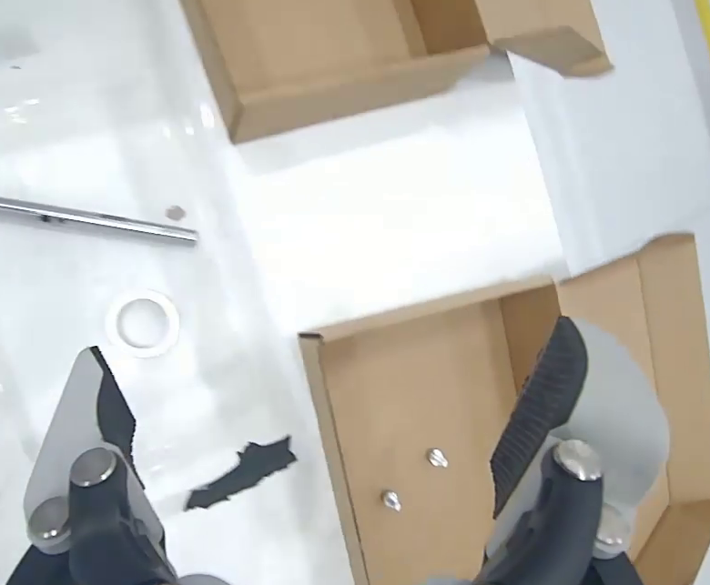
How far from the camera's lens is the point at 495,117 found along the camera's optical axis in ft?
1.461

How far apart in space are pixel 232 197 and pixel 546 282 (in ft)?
0.886

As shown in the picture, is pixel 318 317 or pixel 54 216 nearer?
pixel 54 216

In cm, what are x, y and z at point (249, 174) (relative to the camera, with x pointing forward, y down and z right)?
(35.7, -9.2, -8.7)

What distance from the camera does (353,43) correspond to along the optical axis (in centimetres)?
40.1

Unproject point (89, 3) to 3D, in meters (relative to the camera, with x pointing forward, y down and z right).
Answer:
(0.321, -0.219, -0.203)

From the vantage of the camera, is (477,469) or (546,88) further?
(546,88)

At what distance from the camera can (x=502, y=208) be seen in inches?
17.54

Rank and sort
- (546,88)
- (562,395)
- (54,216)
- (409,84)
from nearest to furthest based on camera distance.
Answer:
1. (562,395)
2. (54,216)
3. (409,84)
4. (546,88)

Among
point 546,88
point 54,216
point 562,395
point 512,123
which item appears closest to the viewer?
point 562,395

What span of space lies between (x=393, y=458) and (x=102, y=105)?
0.371 meters

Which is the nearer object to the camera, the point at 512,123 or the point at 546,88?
the point at 512,123

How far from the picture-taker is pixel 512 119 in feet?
1.486

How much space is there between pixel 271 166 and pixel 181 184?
0.240 feet

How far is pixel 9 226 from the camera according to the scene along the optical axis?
0.961 ft

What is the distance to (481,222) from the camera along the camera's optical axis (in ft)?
1.433

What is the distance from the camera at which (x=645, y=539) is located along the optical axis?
18.31 inches

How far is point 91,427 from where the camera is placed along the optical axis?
0.284 feet

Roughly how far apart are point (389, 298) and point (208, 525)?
234 millimetres

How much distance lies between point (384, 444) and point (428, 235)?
0.194m

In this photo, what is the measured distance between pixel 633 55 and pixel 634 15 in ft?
0.441

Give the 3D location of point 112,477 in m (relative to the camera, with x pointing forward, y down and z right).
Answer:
(0.076, 0.034, -0.044)

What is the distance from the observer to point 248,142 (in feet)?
1.176
